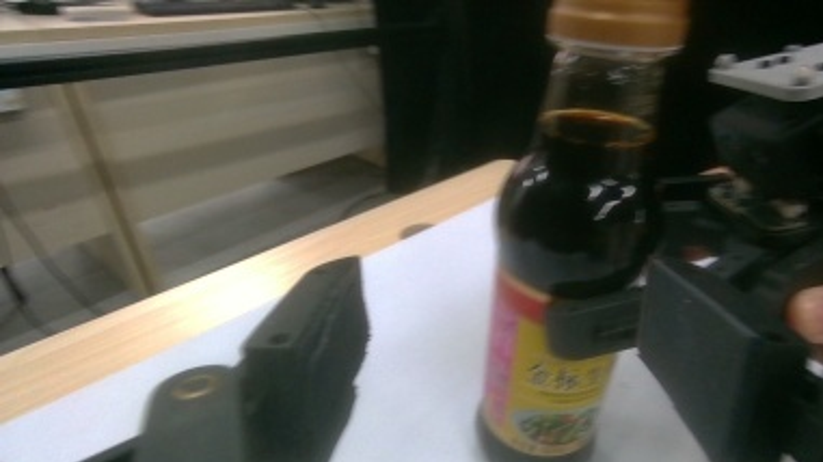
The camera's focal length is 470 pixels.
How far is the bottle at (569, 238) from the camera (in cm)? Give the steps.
Real size ≈ 5.6 cm
Edge pixels: (496, 228), (648, 250)
Apparent size = sqrt((648 - 496)^2 + (250 - 228)^2) = 154 px
Distance = focal length * real size / apparent size = 470 * 5.6 / 154 = 17.1 cm
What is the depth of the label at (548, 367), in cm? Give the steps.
Real size ≈ 5.2 cm
Edge pixels: (489, 360), (607, 374)
Apparent size = sqrt((607 - 489)^2 + (374 - 360)^2) = 119 px
Distance = focal length * real size / apparent size = 470 * 5.2 / 119 = 20.5 cm
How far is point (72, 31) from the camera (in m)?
0.965
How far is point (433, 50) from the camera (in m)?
1.349
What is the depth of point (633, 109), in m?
0.148
